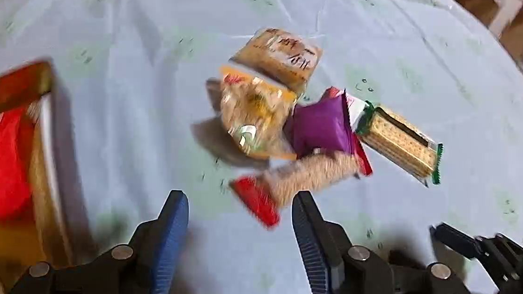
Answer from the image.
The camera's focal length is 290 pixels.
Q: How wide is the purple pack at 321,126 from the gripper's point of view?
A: about 4.8 cm
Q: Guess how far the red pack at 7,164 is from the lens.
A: about 18.6 cm
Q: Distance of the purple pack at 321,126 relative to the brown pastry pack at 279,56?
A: about 10.7 cm
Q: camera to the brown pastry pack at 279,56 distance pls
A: about 29.8 cm
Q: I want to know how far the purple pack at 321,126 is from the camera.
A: about 22.3 cm
